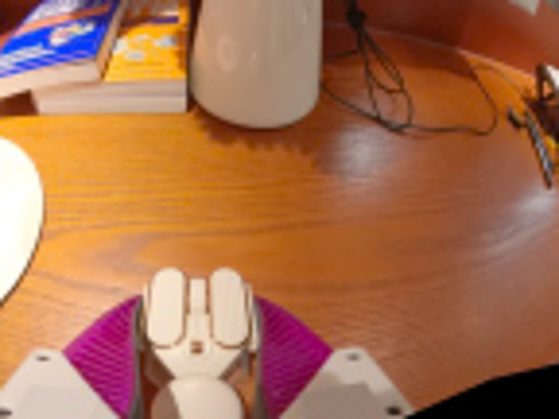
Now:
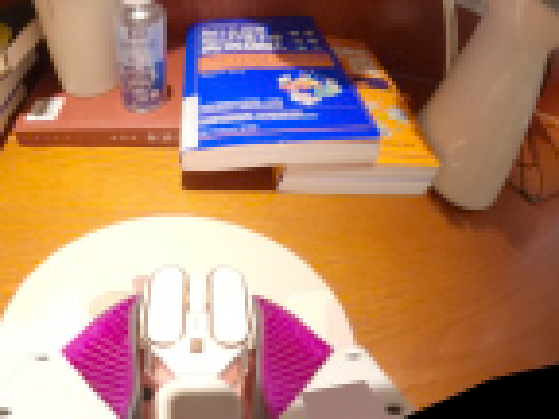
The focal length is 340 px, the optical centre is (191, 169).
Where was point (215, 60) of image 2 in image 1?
[30, 25]
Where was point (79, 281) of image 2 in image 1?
out of view
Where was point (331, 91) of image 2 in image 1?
[85, 30]
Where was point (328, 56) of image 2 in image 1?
[110, 5]
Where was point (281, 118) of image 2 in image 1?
[33, 56]
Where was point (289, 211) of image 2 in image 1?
[44, 128]
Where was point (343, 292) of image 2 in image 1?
[54, 185]
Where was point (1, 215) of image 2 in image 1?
out of view
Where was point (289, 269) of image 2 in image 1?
[19, 165]
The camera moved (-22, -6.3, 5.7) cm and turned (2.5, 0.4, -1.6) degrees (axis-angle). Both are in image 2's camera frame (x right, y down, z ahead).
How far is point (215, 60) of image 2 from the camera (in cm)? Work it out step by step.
In image 1: (30, 25)
Lens distortion: too large to triangulate
Depth by eye ≈ 30.4 cm
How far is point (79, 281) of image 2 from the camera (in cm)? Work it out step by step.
In image 1: out of view, so can't triangulate
Depth by eye ≈ 21.0 cm
